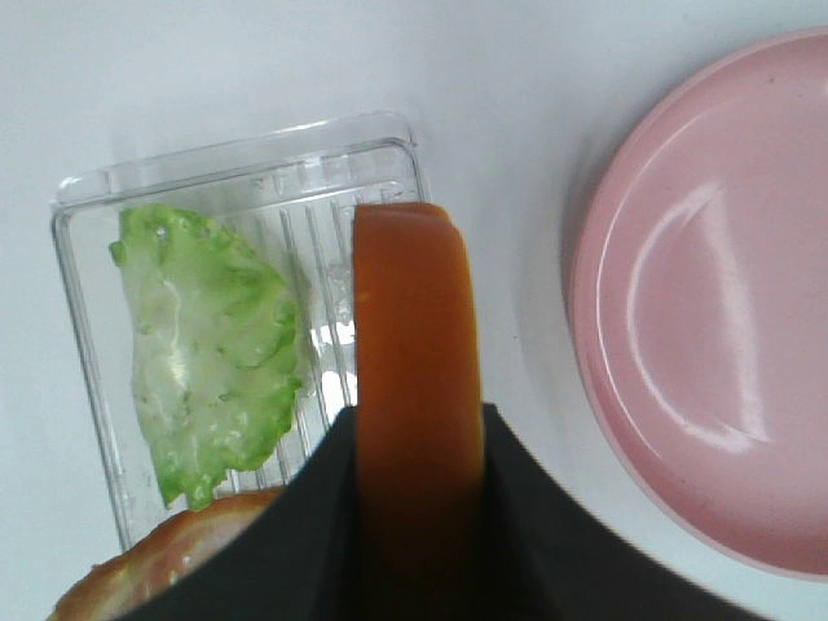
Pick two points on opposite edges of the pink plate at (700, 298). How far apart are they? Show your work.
Actual size ≈ 17.5 cm
Edges: (699, 74), (699, 534)
Size in pixels = 534 - 74 = 460 px
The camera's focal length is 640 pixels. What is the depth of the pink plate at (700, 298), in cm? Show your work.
Distance = focal length · actual size / size in pixels = 640 · 17.5 / 460 = 24.3 cm
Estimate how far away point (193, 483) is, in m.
0.243
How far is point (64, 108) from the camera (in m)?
0.276
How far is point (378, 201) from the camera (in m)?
0.274
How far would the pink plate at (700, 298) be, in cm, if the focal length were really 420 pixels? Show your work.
Distance = focal length · actual size / size in pixels = 420 · 17.5 / 460 = 16.0 cm
